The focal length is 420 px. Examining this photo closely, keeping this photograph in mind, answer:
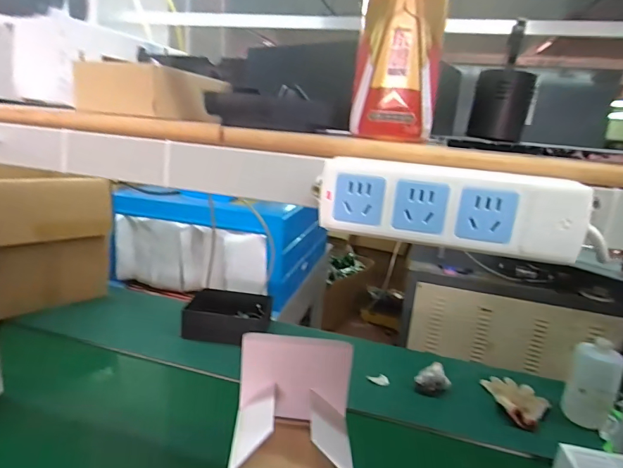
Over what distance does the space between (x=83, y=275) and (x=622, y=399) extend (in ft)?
5.089

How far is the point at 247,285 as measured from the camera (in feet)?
5.257

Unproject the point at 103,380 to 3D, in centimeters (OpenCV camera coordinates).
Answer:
(-72.9, 51.3, 147.9)

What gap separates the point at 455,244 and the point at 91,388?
156.2cm

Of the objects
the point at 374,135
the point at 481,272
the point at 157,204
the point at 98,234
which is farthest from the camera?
the point at 481,272

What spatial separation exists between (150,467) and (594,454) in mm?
1240

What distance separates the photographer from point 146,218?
5.772 feet

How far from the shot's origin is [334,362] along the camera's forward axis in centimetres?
57.8

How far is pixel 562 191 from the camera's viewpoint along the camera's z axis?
260mm

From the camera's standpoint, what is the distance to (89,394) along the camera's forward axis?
1.467 m

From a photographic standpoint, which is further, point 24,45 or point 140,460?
point 140,460

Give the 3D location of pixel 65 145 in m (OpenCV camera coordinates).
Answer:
(-0.231, -0.083, 0.394)

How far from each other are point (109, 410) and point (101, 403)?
0.125 ft

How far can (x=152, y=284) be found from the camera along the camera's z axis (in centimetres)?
179.9

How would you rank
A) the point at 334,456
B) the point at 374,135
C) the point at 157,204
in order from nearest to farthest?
1. the point at 374,135
2. the point at 334,456
3. the point at 157,204

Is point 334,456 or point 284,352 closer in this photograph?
point 334,456

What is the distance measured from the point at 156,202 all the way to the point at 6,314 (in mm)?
677

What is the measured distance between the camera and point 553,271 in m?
1.755

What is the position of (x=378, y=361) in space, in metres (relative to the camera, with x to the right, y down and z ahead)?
(0.190, 0.361, 1.196)

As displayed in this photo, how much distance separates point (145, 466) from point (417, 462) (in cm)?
87.7

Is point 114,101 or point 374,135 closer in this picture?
point 374,135

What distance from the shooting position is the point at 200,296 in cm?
137.0

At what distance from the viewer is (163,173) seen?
370 millimetres
